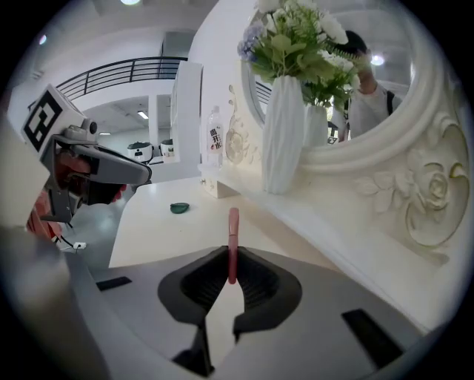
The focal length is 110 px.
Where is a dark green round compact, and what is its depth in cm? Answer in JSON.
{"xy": [180, 208], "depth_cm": 29.5}
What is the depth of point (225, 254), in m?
0.098
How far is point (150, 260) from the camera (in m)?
0.151
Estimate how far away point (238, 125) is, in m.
0.371
